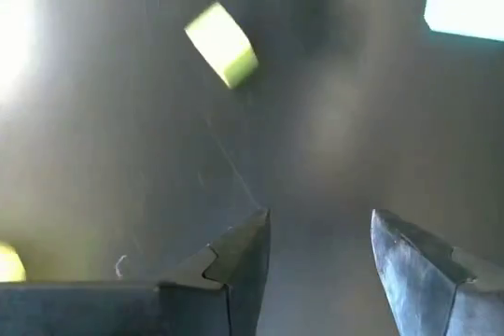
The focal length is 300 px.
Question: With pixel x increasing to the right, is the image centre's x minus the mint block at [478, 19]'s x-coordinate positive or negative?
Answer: negative

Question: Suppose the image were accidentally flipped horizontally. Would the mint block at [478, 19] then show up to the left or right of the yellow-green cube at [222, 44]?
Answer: left

